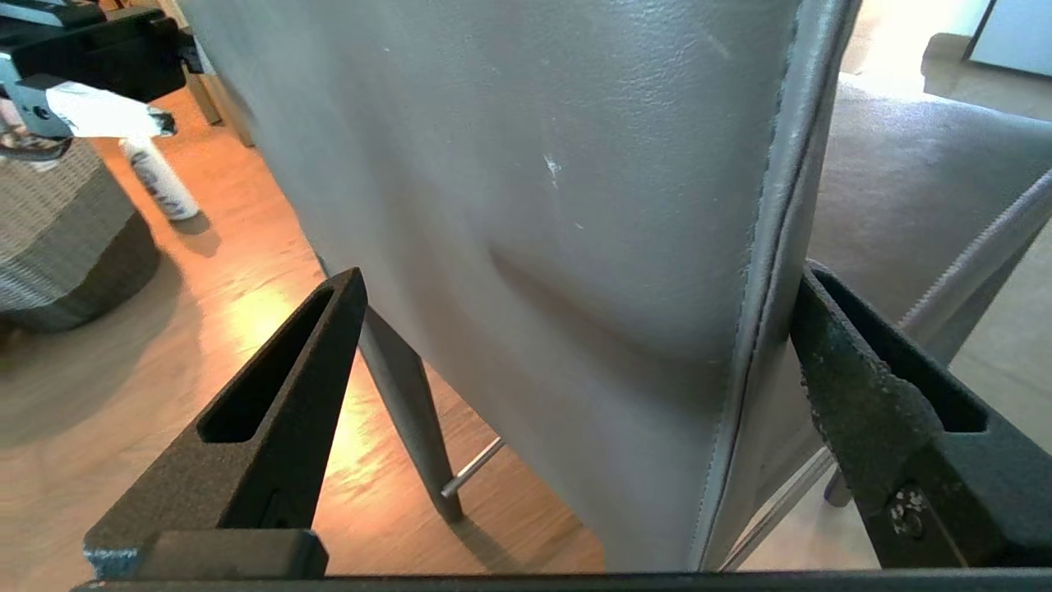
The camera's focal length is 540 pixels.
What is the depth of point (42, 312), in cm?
112.1
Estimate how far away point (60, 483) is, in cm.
89.1
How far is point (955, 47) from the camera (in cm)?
166.7
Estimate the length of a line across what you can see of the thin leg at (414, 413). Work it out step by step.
Physical size ≈ 4.7 cm
Edges: (394, 423), (433, 405)
Size in pixels = √((433 − 394)² + (423 − 405)²) = 43 px
